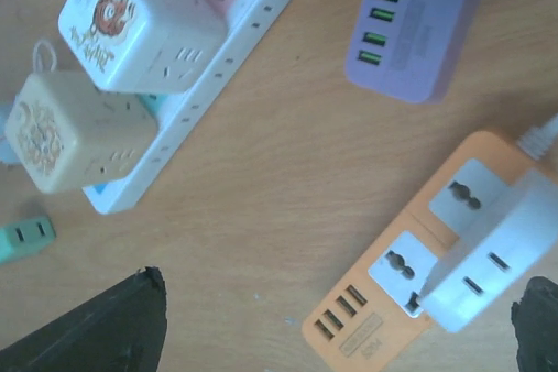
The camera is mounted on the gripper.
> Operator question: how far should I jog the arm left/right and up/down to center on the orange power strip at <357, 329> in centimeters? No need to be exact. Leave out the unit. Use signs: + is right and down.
[+1, +12]
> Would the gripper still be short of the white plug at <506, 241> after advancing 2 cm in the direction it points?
Yep
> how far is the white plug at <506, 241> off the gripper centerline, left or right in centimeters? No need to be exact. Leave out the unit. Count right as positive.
+5
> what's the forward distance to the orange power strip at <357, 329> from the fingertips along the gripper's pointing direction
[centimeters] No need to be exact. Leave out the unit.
9
